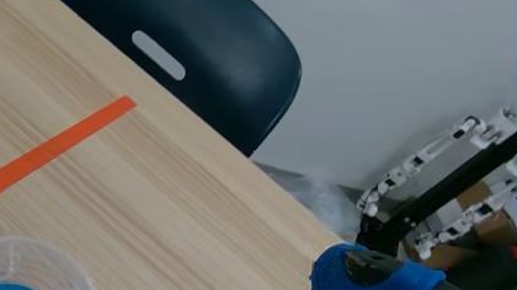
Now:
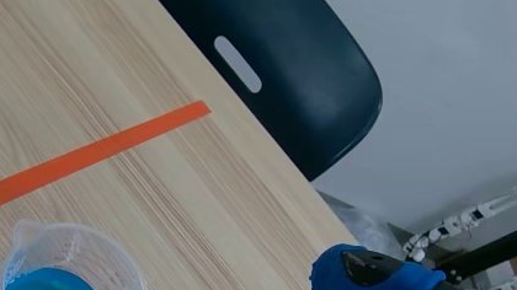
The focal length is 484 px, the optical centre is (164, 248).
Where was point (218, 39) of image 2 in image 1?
[135, 34]
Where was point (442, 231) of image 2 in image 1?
[389, 183]
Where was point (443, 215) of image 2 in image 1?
[387, 167]
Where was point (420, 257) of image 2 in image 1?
[373, 211]
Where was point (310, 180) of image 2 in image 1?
[249, 156]
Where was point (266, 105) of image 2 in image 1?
[192, 90]
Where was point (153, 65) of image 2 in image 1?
[71, 69]
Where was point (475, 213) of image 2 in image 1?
[416, 159]
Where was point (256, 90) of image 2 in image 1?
[181, 77]
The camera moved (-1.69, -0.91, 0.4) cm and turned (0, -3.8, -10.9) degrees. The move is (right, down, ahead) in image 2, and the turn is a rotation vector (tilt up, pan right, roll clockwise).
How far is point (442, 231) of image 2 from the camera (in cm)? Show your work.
In image 1: (389, 183)
Lens distortion: small
Corrected for the turn = (389, 183) rotated by (0, 3.8, 10.9) degrees = (438, 229)
Parallax in x = 438 - 442 = -4 px, too small to triangulate
Depth by eye ~ 171.3 cm
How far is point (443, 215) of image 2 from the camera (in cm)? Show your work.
In image 1: (387, 167)
Lens distortion: small
Corrected for the turn = (387, 167) rotated by (0, 3.8, 10.9) degrees = (439, 212)
Parallax in x = 439 - 443 = -4 px, too small to triangulate
Depth by eye ~ 175.3 cm
